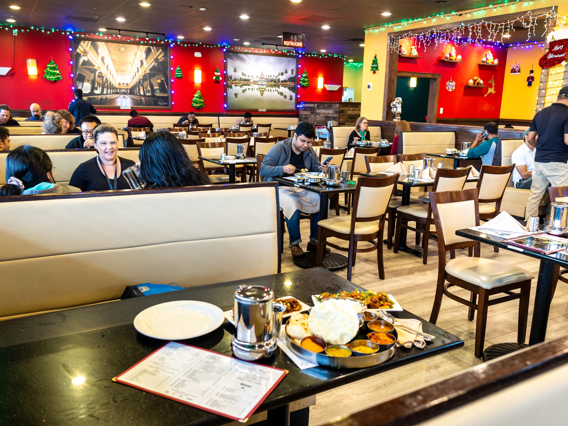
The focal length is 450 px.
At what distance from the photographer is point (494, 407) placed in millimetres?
540

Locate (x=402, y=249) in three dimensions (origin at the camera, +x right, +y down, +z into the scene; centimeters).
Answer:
(126, 39, 477)

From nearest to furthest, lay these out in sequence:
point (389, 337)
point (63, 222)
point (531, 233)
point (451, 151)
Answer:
point (389, 337)
point (63, 222)
point (531, 233)
point (451, 151)

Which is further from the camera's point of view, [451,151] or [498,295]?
[451,151]

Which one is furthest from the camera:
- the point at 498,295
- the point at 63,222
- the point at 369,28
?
the point at 369,28

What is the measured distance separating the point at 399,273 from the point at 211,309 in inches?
117

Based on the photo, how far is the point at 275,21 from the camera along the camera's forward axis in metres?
10.3

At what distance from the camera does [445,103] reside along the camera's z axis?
12.2 m

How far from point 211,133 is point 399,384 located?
249 inches

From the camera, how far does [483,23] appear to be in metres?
9.14

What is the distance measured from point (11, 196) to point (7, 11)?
10068 millimetres

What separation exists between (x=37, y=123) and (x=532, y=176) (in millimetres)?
8040

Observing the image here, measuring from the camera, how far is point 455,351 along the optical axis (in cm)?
284

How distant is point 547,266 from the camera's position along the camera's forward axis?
2.42 metres

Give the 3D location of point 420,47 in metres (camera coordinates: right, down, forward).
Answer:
(3.36, -4.07, 11.06)

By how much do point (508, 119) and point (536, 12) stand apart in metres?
5.86

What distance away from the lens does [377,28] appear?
10820 millimetres

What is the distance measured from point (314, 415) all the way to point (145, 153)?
172 centimetres

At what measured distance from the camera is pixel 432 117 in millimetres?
11852

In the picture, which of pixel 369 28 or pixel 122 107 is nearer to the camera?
pixel 369 28

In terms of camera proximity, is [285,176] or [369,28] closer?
[285,176]

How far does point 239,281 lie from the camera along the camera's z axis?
171cm

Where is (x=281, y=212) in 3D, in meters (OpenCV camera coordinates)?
(-0.02, -0.01, 4.57)
